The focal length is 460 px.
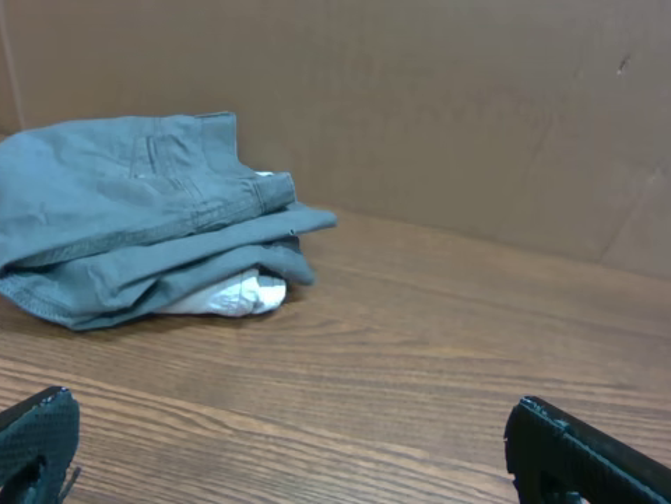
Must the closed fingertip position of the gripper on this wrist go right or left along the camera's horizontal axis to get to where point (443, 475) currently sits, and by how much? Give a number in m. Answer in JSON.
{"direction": "right", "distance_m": 0.077}

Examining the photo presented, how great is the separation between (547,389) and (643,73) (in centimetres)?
37.3

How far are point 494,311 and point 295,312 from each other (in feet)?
0.70

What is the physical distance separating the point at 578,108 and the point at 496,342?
30.1 cm

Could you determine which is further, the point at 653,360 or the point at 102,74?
the point at 102,74

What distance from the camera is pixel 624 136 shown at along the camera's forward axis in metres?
0.56

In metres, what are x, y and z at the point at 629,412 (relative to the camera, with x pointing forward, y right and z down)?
(0.390, 0.240, 0.131)

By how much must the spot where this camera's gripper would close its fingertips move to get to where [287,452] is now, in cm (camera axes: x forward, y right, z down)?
(18.3, -2.1, 9.0)

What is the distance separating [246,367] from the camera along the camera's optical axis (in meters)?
0.33

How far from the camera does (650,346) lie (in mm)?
490

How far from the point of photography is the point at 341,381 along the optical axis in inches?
13.50

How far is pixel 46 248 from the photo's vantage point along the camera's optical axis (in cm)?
30.2

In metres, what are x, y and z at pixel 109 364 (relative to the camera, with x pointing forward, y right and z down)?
(0.304, -0.158, 0.079)

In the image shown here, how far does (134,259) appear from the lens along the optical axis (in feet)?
1.05

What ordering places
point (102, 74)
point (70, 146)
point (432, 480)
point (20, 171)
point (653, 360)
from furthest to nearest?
point (102, 74) → point (653, 360) → point (70, 146) → point (20, 171) → point (432, 480)

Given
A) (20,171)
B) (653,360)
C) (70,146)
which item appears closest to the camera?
(20,171)

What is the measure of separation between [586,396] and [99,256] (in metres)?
0.41

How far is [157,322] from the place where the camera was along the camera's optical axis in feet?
1.15

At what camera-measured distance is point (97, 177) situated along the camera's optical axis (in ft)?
1.33

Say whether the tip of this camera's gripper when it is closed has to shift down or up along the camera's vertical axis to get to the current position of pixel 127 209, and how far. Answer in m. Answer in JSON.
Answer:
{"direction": "up", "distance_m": 0.069}

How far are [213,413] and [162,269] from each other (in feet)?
0.35

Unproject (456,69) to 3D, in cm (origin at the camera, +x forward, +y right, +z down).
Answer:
(52.7, 13.6, -20.7)

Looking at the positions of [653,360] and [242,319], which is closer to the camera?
[242,319]

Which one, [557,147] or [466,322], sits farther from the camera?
[557,147]

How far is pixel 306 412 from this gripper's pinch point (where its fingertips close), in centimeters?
22.8

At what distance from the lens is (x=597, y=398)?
39.7 centimetres

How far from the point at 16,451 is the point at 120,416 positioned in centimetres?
22.8
